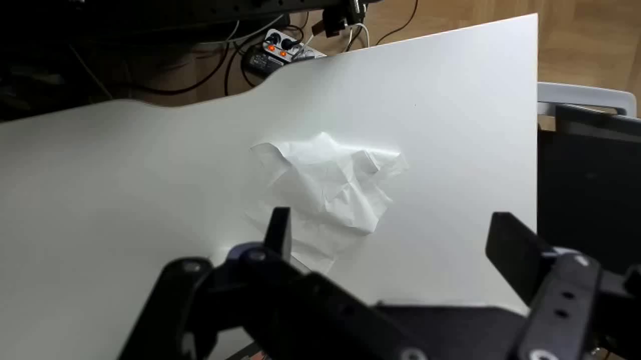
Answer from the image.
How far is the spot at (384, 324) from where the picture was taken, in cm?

7.8 centimetres

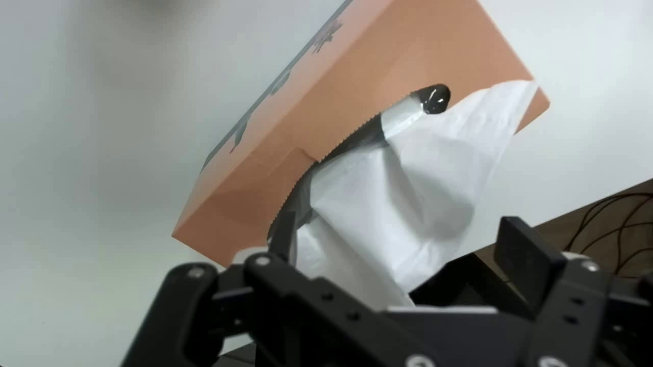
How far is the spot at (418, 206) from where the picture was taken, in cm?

17.5 centimetres

